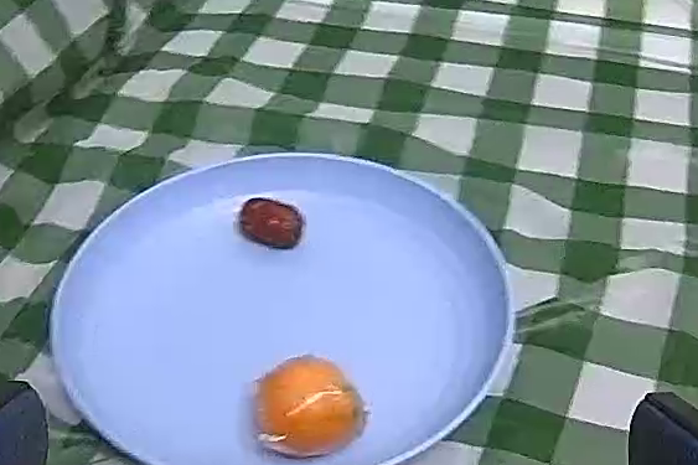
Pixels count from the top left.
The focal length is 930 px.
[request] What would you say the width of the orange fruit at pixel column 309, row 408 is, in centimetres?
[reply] 3.8cm
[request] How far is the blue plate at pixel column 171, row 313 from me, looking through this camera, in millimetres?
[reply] 410mm
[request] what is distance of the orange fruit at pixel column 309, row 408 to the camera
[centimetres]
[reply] 33.6cm
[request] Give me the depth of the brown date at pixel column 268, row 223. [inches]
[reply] 17.3in
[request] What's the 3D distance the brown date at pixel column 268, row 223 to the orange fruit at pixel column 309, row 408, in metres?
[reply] 0.122m
